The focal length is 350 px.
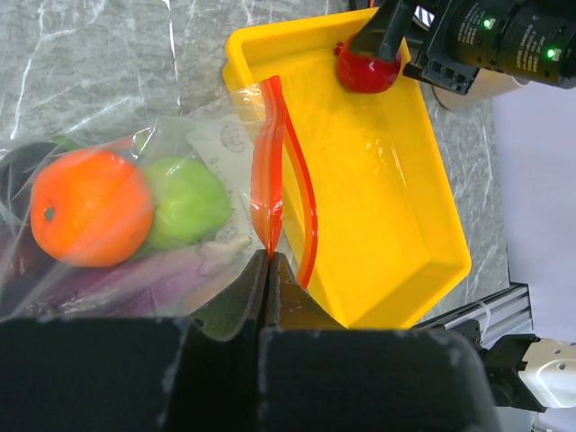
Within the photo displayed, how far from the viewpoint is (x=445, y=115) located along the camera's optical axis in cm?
58.4

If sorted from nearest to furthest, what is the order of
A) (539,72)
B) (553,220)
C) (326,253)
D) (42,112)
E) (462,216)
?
(539,72)
(42,112)
(326,253)
(462,216)
(553,220)

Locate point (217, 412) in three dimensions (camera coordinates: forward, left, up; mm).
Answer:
(54, 11, -30)

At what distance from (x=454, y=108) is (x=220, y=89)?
0.40m

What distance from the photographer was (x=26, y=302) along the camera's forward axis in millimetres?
234

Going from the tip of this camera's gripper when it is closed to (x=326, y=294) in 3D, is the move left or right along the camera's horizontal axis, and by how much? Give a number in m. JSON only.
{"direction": "right", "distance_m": 0.047}

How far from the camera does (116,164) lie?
0.787 ft

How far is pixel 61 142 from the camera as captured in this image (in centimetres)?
29.9

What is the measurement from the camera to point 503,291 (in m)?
0.68

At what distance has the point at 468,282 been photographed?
603 mm

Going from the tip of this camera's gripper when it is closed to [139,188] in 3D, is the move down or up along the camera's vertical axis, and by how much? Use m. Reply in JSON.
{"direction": "up", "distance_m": 0.038}

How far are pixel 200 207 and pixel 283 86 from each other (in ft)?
0.75

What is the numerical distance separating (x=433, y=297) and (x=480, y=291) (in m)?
0.22

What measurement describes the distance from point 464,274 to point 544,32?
0.33 metres

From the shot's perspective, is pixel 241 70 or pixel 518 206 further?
pixel 518 206

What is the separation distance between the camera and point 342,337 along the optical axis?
3.3 cm

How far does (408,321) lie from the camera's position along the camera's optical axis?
43.2 centimetres

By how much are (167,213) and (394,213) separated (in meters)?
0.36

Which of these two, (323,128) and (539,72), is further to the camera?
(323,128)

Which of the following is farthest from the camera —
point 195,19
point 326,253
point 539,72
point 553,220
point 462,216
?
point 553,220

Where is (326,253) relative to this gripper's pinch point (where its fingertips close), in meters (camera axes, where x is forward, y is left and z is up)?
(0.290, -0.055, -0.026)

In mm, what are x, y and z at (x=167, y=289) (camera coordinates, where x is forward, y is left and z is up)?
(237, 80, -48)

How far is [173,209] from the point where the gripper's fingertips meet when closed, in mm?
122

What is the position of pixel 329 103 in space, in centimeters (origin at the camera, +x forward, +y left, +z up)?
(45.1, -5.5, 14.8)

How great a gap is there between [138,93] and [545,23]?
33.5 cm

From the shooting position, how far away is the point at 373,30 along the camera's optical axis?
1.113 ft
